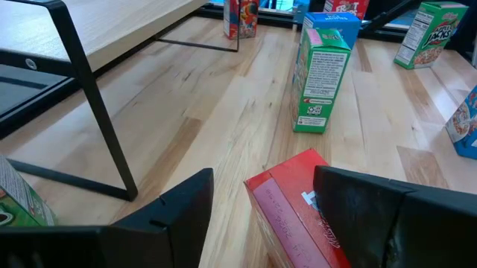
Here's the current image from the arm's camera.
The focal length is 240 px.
**Question:** Which way is the blue cereal box @ x=460, y=126 from the fingertips, left or right, and how far? Give it in m.
**Answer:** Right: 0.294 m.

**Question:** How much reach is still needed along the approach axis to get level with the blue cereal box @ x=460, y=126? Give it in m.
**Answer:** 0.221 m.

